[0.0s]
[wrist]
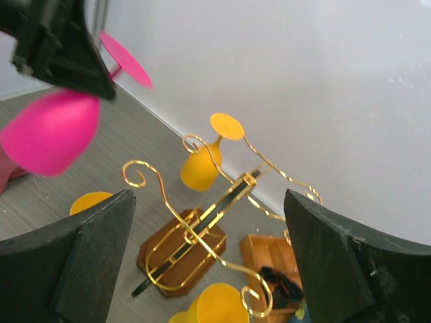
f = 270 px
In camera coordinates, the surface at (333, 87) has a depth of 60.1 centimeters.
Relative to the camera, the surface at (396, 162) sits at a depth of 61.1 centimeters.
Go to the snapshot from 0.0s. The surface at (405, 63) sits 51.9 centimeters from the camera.
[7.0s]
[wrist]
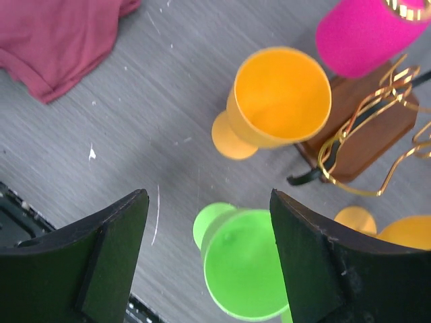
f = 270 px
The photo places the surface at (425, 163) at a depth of 42.5 centimeters.
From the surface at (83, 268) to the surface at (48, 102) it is 33.5 centimeters.
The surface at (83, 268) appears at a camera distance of 7.7 centimeters.
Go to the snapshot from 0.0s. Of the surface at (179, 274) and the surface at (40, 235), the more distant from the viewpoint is the surface at (179, 274).
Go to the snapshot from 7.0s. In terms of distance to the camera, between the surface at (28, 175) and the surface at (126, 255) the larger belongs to the surface at (28, 175).
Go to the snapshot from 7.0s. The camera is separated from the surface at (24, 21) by 32.0 centimeters.
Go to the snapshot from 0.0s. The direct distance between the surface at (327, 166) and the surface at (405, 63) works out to 28.0 centimeters.
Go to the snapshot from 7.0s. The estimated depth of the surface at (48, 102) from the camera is 34.0 centimeters.
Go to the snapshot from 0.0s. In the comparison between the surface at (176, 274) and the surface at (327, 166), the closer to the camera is the surface at (176, 274).
